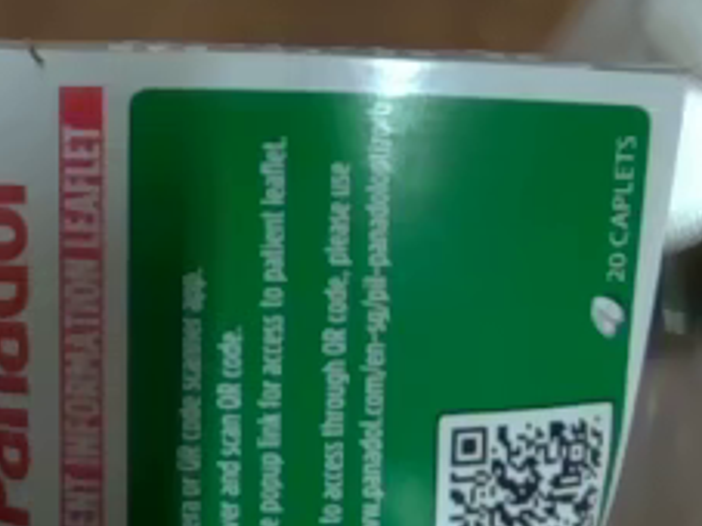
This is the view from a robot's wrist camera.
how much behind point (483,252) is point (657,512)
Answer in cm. 22.7
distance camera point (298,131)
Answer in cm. 6.2
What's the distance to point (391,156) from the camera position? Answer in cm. 6.3
